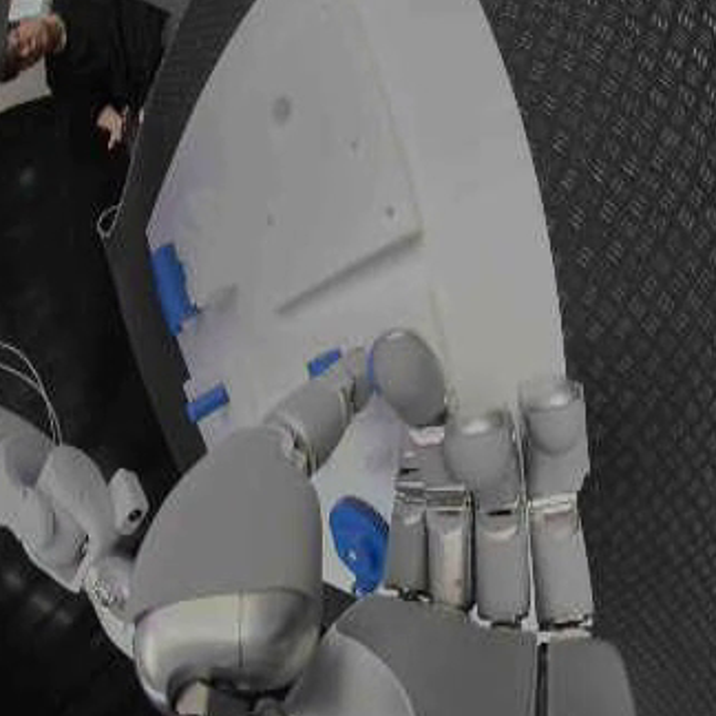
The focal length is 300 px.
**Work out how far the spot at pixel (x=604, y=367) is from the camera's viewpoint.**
The depth is 0.097 meters.

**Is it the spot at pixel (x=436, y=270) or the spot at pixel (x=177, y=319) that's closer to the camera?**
It's the spot at pixel (x=436, y=270).

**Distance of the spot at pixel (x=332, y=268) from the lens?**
Depth: 0.154 meters.

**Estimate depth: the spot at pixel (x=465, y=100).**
About 0.104 meters from the camera.

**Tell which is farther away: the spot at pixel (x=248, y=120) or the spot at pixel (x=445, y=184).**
The more distant is the spot at pixel (x=248, y=120).

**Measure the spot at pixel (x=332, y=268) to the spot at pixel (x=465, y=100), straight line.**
It's about 0.090 meters.

